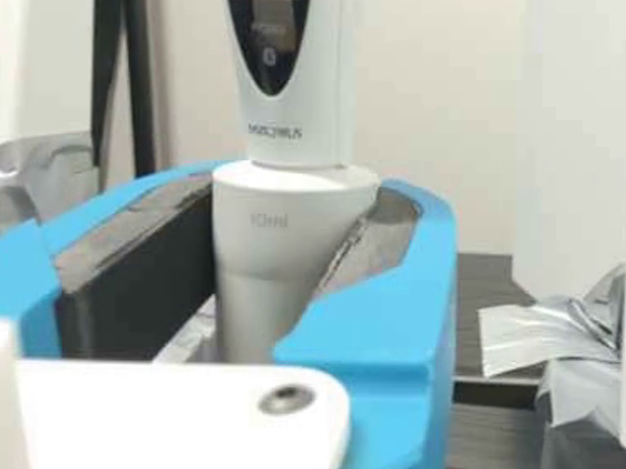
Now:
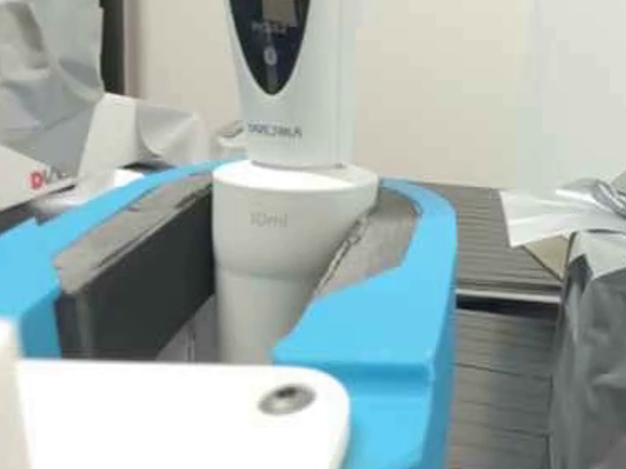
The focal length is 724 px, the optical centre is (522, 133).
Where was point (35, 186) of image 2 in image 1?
hidden
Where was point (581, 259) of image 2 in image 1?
[547, 396]
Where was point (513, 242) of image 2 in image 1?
[486, 373]
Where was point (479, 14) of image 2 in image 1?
[490, 68]
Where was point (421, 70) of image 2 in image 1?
[437, 126]
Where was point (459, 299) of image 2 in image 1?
[464, 387]
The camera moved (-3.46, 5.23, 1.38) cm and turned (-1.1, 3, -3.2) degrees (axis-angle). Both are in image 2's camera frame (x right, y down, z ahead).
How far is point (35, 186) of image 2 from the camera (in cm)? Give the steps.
In image 1: hidden, so can't triangulate
Estimated depth ≈ 28.3 cm
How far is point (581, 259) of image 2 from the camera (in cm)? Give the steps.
In image 1: (547, 396)
Lens distortion: small
Corrected for the turn = (547, 396) rotated by (1.1, -3, 3.2) degrees = (495, 380)
Disparity in y = 380 - 259 = 121 px
Pixels from centre = 380 - 133 = 247 px
Depth = (focal length · move down - pixels from centre · move ahead) / disparity = (724 · 5.23 - 247 · 1.38) / 121 = (3786.52 - 340.86) / 121 = 3445.66 / 121 = 28.5 cm
